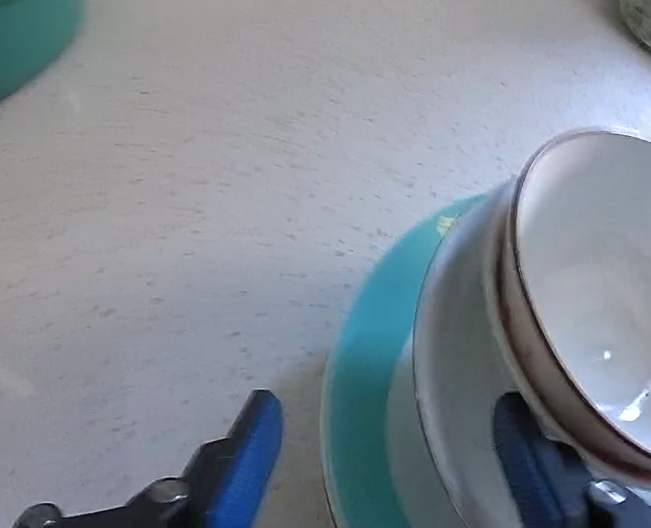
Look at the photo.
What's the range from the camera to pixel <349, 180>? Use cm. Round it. 25
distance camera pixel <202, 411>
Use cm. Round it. 19
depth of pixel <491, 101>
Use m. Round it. 0.29
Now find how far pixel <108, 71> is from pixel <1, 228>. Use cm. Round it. 14
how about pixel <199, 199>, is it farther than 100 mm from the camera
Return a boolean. True
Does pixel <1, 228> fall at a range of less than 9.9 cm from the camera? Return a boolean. False
